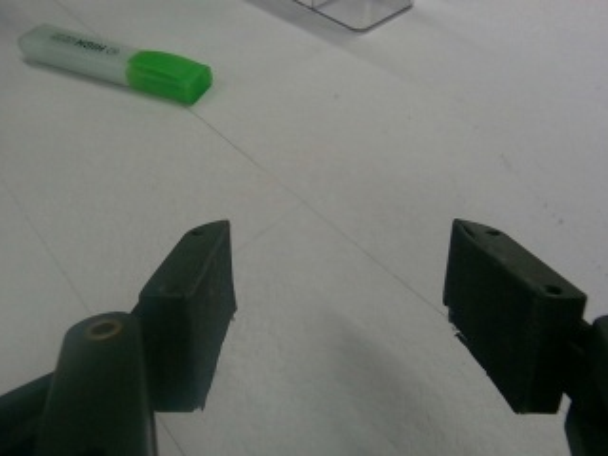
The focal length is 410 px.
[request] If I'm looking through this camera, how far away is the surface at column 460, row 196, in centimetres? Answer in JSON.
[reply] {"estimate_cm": 18.3}
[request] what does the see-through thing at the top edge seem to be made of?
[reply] clear plastic
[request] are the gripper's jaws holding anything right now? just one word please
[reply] no
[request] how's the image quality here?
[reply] it's a bit soft and grainy, but the main things are still easy to make out.
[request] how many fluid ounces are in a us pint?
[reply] there are 16 fluid ounces in a us pint.
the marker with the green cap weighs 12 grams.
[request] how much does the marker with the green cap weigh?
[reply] 12 grams
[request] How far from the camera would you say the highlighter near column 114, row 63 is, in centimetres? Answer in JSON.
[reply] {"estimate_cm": 22.4}
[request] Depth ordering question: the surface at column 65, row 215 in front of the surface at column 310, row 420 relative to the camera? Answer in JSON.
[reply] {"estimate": false}
